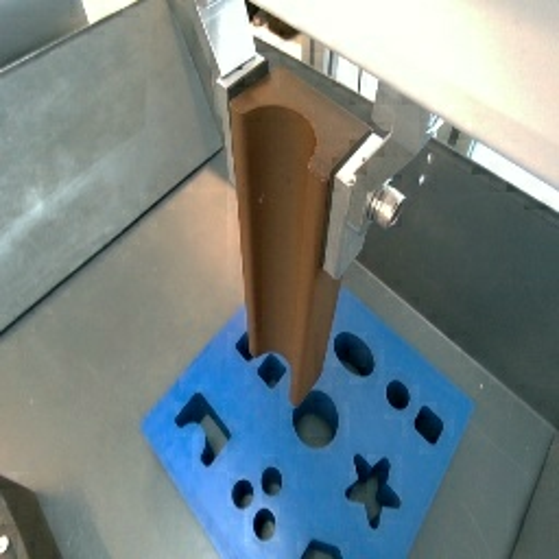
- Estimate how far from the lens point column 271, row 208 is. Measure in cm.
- That's 15.4 cm.
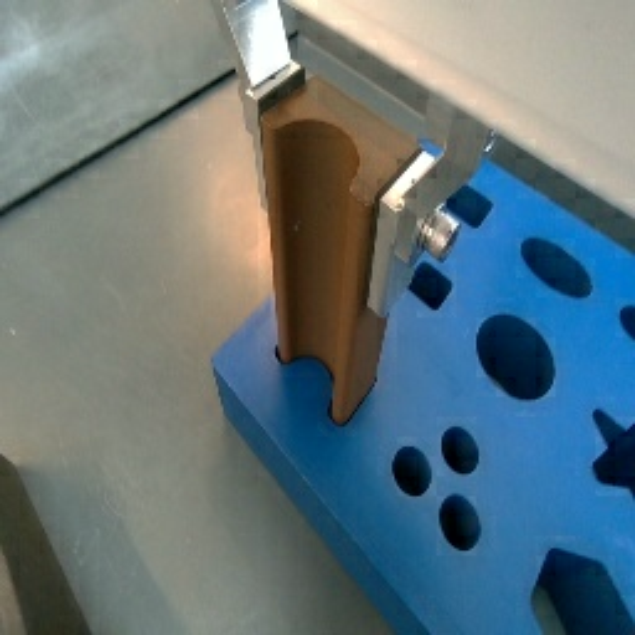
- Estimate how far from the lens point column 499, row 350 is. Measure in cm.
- That's 24.6 cm.
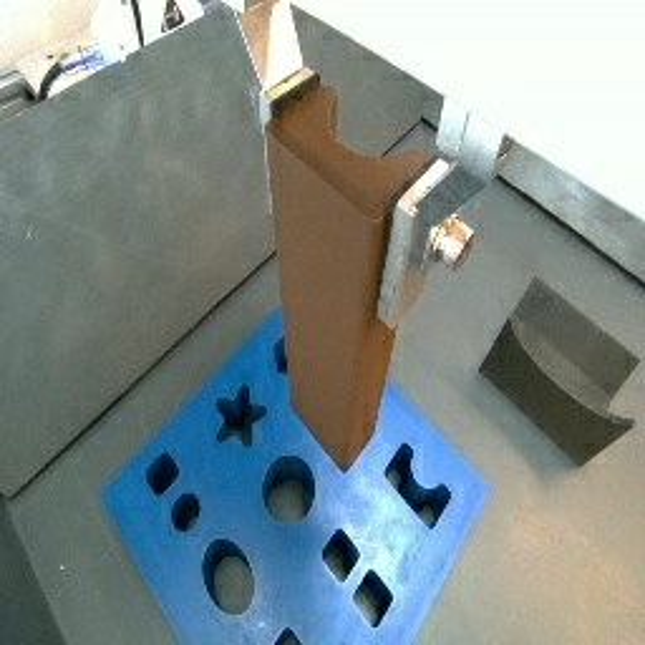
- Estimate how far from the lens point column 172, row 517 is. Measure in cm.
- That's 31.3 cm.
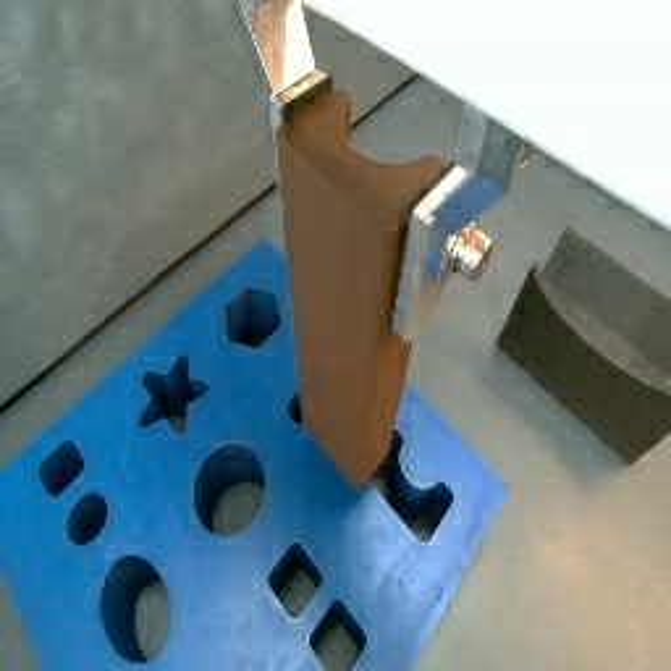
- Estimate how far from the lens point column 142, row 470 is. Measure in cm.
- That's 25.0 cm.
